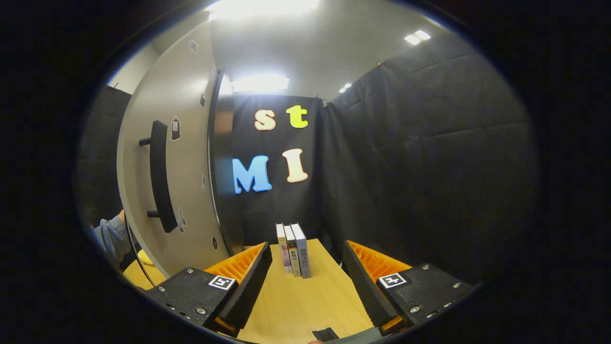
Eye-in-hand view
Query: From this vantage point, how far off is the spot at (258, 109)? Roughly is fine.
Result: 114 cm
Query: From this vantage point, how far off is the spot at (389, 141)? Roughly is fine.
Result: 64 cm
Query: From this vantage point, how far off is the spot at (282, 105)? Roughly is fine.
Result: 121 cm
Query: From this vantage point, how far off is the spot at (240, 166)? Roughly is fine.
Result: 102 cm
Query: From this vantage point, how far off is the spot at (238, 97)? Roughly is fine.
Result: 111 cm
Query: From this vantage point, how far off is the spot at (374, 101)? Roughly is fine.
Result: 70 cm
